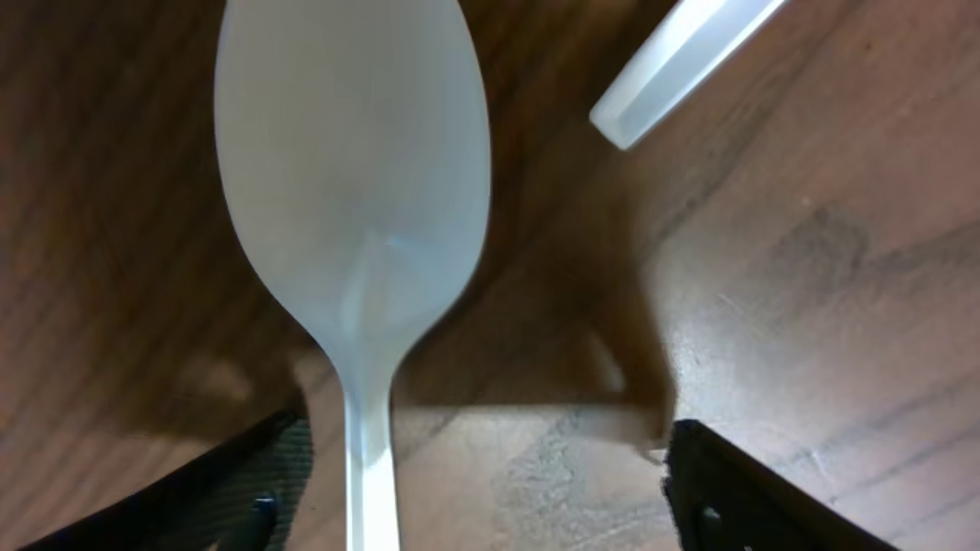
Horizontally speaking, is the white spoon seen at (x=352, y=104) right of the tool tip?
No.

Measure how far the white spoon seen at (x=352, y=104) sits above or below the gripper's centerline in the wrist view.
6.3 centimeters up.

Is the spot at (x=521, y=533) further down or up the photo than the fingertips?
Down.

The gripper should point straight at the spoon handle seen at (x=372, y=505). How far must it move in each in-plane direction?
2.4 centimeters to the left / 1.7 centimeters down.

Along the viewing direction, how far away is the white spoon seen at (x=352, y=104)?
7.5 centimeters.

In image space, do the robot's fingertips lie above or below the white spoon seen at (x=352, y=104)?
Below.

